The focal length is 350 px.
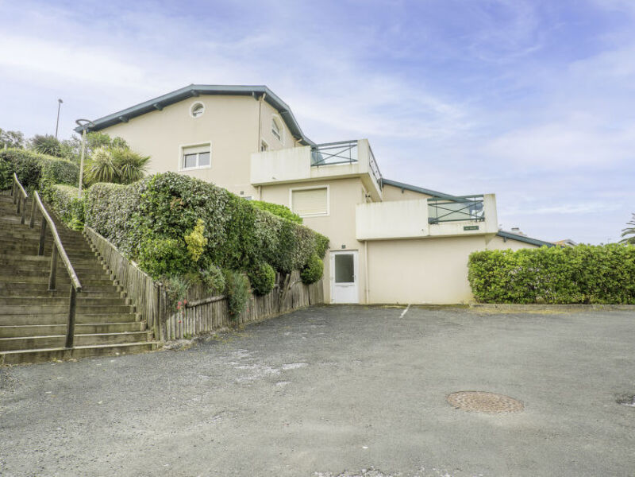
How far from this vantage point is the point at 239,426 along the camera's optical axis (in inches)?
118

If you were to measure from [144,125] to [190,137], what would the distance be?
3248mm

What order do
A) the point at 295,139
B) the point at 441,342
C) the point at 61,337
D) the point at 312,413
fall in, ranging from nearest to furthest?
the point at 312,413 → the point at 61,337 → the point at 441,342 → the point at 295,139

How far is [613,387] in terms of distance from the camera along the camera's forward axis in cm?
404

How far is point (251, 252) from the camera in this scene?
31.1ft

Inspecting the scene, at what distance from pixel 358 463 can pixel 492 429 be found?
4.28 ft

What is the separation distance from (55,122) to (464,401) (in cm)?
6009

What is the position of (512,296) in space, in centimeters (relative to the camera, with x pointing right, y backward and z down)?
(727, -1288, 215)

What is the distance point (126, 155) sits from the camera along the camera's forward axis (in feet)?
48.2

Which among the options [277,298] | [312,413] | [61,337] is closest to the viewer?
[312,413]

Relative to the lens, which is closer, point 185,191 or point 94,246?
point 185,191

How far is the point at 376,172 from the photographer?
1864 cm

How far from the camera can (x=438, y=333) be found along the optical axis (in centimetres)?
796

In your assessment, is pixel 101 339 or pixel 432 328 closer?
pixel 101 339

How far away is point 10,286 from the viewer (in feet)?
21.6

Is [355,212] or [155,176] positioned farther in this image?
[355,212]

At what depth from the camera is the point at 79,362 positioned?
522 centimetres

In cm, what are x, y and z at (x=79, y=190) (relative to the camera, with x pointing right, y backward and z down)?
(-851, -1235, -172)

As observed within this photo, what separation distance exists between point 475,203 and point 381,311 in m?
6.73

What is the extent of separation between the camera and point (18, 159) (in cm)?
1645

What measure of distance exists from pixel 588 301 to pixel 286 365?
12.4 meters

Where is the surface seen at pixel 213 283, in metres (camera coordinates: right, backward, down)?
(-2.35, -7.77, 1.01)

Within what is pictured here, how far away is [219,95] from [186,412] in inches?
697
